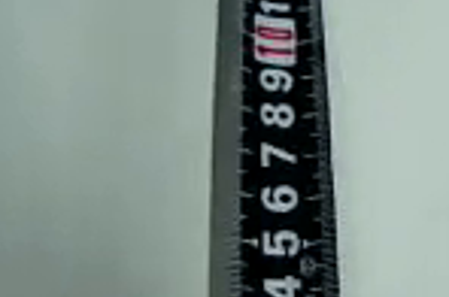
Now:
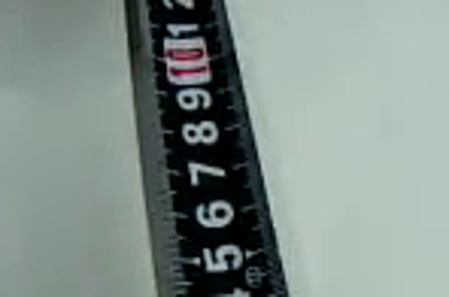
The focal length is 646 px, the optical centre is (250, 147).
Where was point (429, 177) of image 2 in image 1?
out of view
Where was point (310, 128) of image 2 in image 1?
out of view
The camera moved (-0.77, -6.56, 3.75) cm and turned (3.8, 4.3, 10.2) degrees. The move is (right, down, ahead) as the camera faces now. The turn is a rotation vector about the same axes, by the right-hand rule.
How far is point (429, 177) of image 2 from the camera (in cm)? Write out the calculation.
Same point in image 1: out of view, so can't triangulate
Depth by eye: about 15.1 cm
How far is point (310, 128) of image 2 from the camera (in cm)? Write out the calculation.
Same point in image 1: out of view, so can't triangulate
Depth by eye: about 15.6 cm
